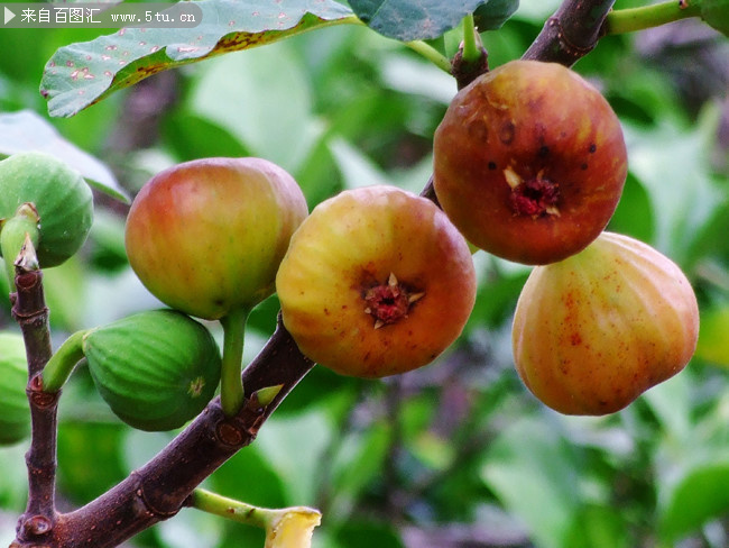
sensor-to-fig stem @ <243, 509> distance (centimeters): 39
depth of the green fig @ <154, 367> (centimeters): 38
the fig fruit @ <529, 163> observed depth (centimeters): 35
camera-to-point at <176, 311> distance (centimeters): 39
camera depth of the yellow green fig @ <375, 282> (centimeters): 37
